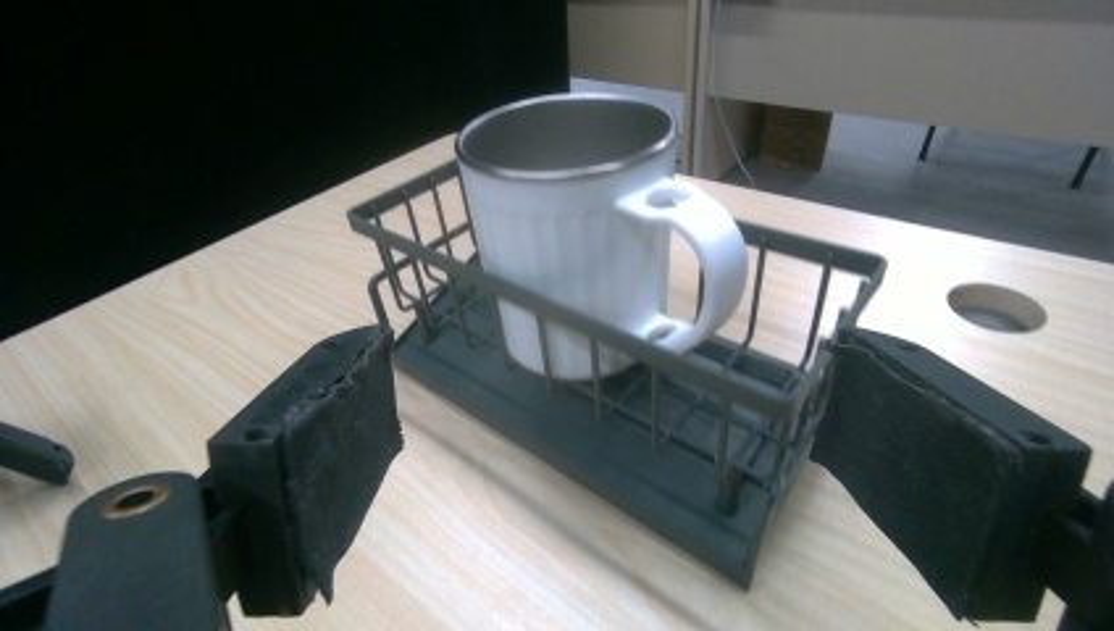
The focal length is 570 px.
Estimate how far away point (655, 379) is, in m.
0.201
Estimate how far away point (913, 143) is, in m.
2.032
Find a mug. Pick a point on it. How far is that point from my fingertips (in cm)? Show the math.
Where the fingertips would meet: pixel (600, 359), depth ~ 11.2 cm
Mug: pixel (579, 201), depth ~ 19.6 cm
Forward = object depth - fingertip depth = 19.6 - 11.2 = 8.4 cm
Right of the fingertips ~ -0.1 cm
Down from the fingertips ~ -4.8 cm
Distance = sqrt(forward**2 + right**2 + down**2) = sqrt(8.4**2 + (-0.1)**2 + (-4.8)**2) = 9.7 cm
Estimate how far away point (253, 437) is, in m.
0.064
